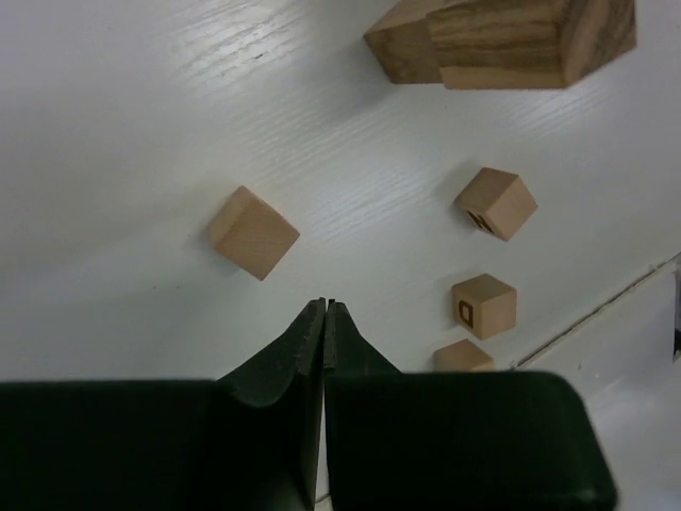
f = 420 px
Q1. which is nearer, the surface at <140, 323> or the surface at <536, 227>
A1. the surface at <140, 323>

Q2. How far does the camera sit from the surface at <130, 408>, in inches?
A2. 1.3 inches

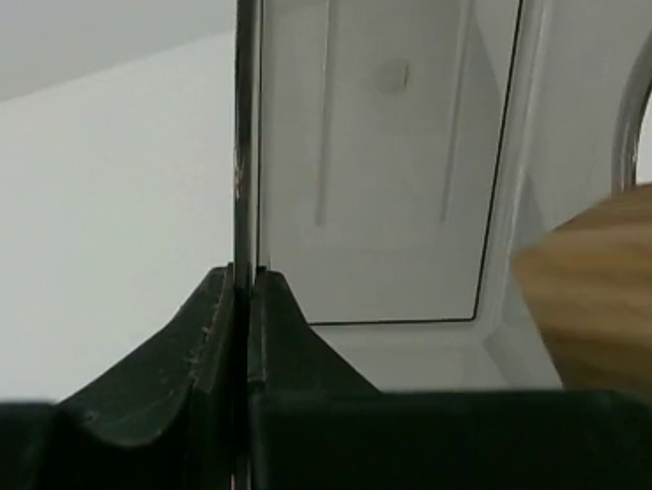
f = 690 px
Q3. which is nearer, the surface at <168, 358> or the surface at <20, 209>
A3. the surface at <168, 358>

Q4. How far does the camera sit from the surface at <82, 20>, in inches?
A4. 30.8 inches

